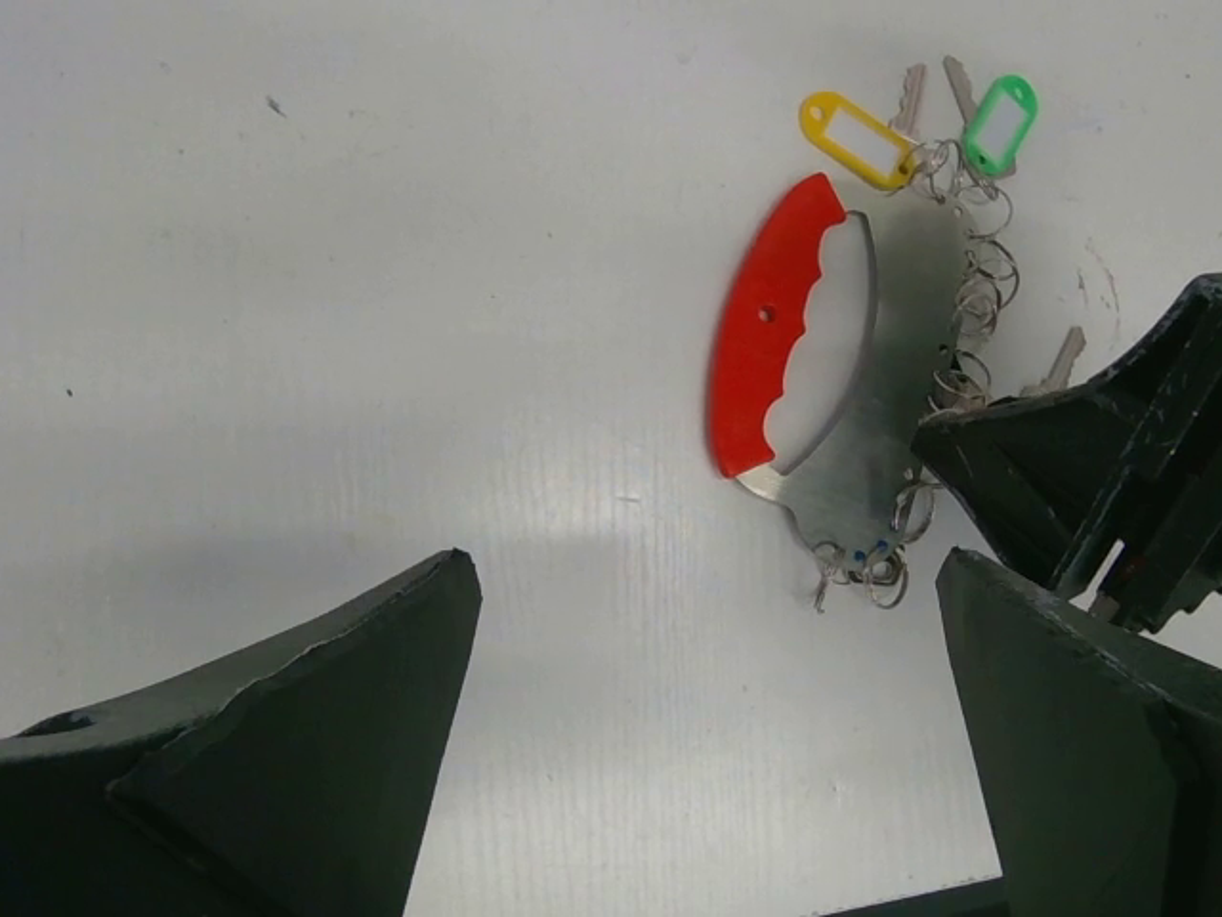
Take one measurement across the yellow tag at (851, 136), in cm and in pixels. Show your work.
Physical size ≈ 4.9 cm
Endpoints: (803, 103), (910, 177)
Apparent size = √((910 - 803)² + (177 - 103)²) = 130 px
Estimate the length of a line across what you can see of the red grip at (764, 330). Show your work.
Physical size ≈ 11.4 cm
Endpoints: (722, 473), (811, 176)
Apparent size = √((811 - 722)² + (473 - 176)²) = 310 px
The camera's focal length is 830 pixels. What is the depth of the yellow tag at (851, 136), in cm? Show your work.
Distance = focal length · physical size / apparent size = 830 · 4.9 / 130 = 31.3 cm
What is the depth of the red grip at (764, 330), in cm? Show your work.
Distance = focal length · physical size / apparent size = 830 · 11.4 / 310 = 30.5 cm
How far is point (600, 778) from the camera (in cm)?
26.9
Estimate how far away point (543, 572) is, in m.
0.268
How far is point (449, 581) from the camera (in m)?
0.133
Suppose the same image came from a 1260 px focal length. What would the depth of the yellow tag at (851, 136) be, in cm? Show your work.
Distance = focal length · physical size / apparent size = 1260 · 4.9 / 130 = 47.5 cm
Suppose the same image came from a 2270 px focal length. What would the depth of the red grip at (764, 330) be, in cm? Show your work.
Distance = focal length · physical size / apparent size = 2270 · 11.4 / 310 = 83.5 cm
